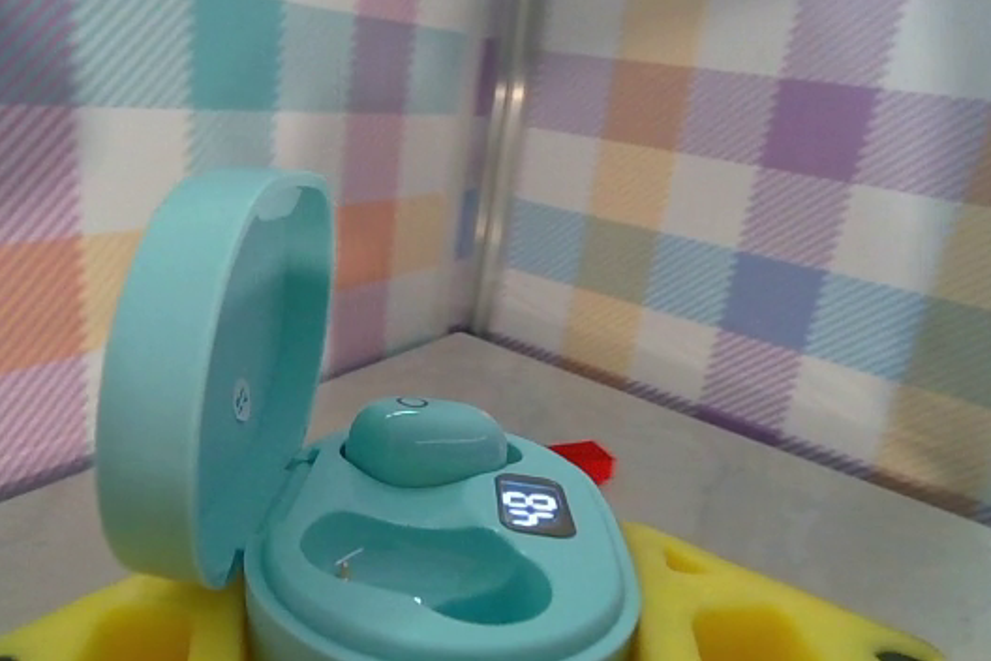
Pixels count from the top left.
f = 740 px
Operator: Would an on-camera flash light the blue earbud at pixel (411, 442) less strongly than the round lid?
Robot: yes
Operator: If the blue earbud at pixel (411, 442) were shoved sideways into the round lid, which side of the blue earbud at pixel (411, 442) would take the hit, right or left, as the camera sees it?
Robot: left
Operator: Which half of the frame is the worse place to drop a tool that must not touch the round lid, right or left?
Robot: left
